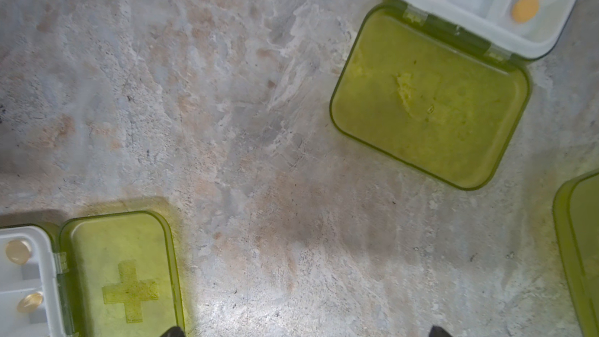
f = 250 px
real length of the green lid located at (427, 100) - 10.6 centimeters
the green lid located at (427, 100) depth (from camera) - 14.9 centimeters
